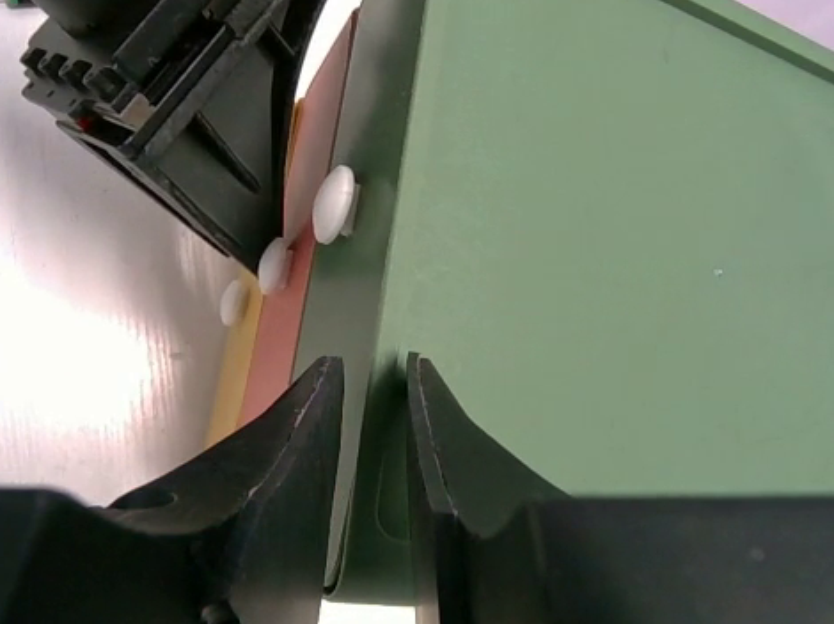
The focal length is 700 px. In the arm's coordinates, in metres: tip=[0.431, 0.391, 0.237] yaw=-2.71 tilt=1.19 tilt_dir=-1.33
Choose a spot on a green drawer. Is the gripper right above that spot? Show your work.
Green drawer: at (652, 220)
Going straight down, the gripper lands at: (372, 374)
Gap right in the picture ≈ 0.079 m
Gap up in the picture ≈ 0.046 m
Picture right, in the arm's axes = (cos(yaw), sin(yaw)) = (cos(-2.71), sin(-2.71)) = (-0.908, -0.418)
Picture up, in the arm's axes = (-sin(yaw), cos(yaw)) = (0.418, -0.908)
Move = gap right × picture right + gap up × picture up = 0.079 × (-0.908, -0.418) + 0.046 × (0.418, -0.908) = (-0.053, -0.075) m
New position = tip + move = (0.431, 0.391) + (-0.053, -0.075) = (0.378, 0.316) m
Distance to move = √((-0.053)² + (-0.075)²) = 0.092 m
Lined up (within 0.02 m)? 0.092 ≥ 0.02, so no
